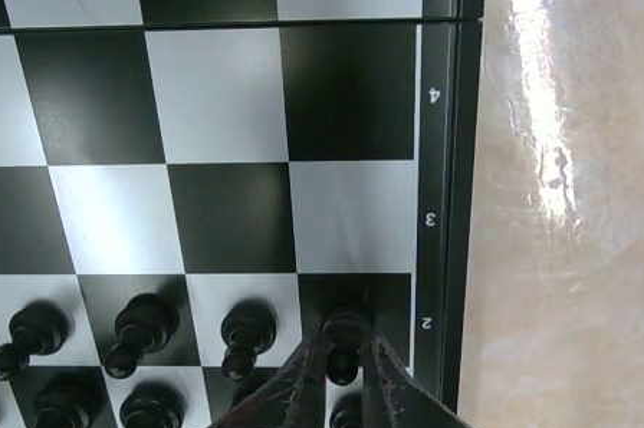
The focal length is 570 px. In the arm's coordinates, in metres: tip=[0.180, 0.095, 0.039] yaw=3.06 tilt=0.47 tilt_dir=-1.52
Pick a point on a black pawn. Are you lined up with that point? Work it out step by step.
Black pawn: at (347, 328)
Spot straight below the gripper: (346, 337)
Offset right in the image ≈ 0.000 m
Offset up in the image ≈ 0.001 m
Image right, in the arm's axes = (cos(yaw), sin(yaw)) = (cos(3.06), sin(3.06)) = (-0.997, 0.082)
Image up, in the arm's axes = (-sin(yaw), cos(yaw)) = (-0.082, -0.997)
Move = offset right × image right + offset up × image up = 0.000 × (-0.997, 0.082) + 0.001 × (-0.082, -0.997) = (0.000, -0.001) m
Target = tip + move = (0.180, 0.095) + (0.000, -0.001) = (0.180, 0.094) m
Distance to move = √(0.000² + (-0.001)²) = 0.001 m
Lined up (within 0.02 m)? 0.001 < 0.02, so yes
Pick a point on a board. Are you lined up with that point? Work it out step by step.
Board: at (187, 134)
Spot straight below the gripper: (346, 337)
Offset right in the image ≈ -0.040 m
Offset up in the image ≈ 0.052 m
Image right, in the arm's axes = (cos(yaw), sin(yaw)) = (cos(3.06), sin(3.06)) = (-0.997, 0.082)
Image up, in the arm's axes = (-sin(yaw), cos(yaw)) = (-0.082, -0.997)
Move = offset right × image right + offset up × image up = -0.040 × (-0.997, 0.082) + 0.052 × (-0.082, -0.997) = (0.036, -0.055) m
Target = tip + move = (0.180, 0.095) + (0.036, -0.055) = (0.216, 0.040) m
Distance to move = √(0.036² + (-0.055)²) = 0.066 m
Lined up (within 0.02 m)? 0.066 ≥ 0.02, so no
